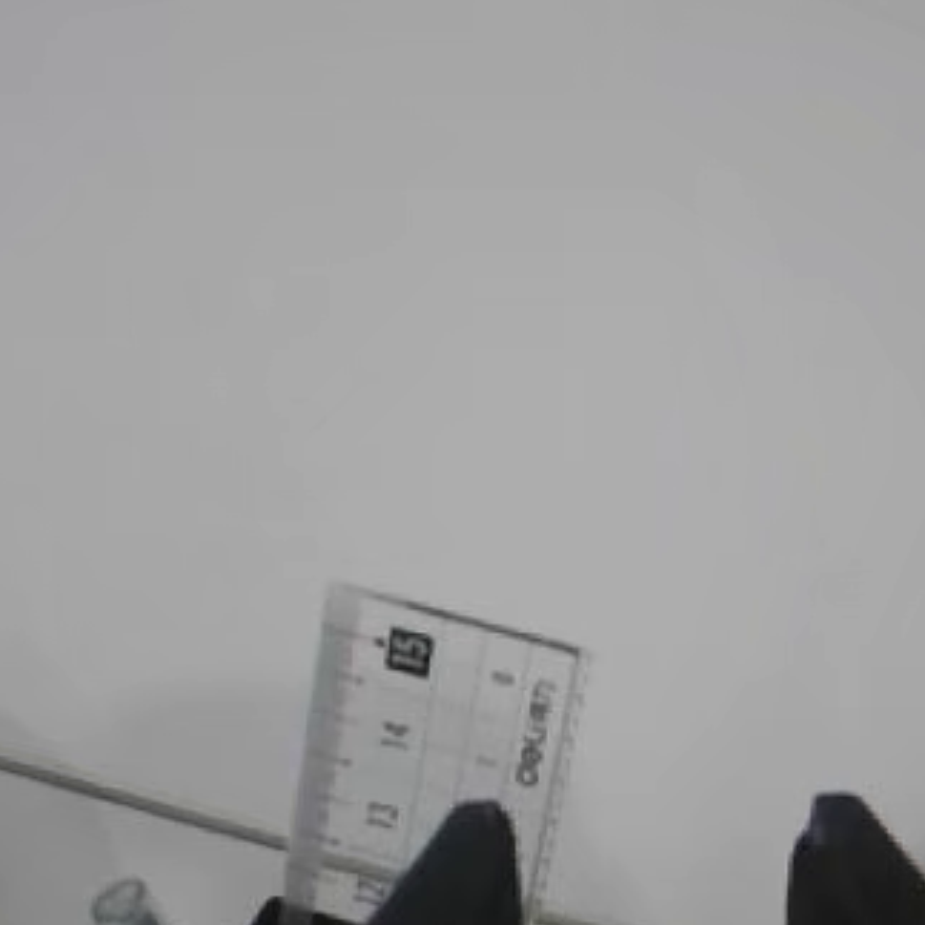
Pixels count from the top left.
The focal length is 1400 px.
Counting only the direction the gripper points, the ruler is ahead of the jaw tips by 3 cm.
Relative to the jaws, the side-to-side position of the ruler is 2 cm left.
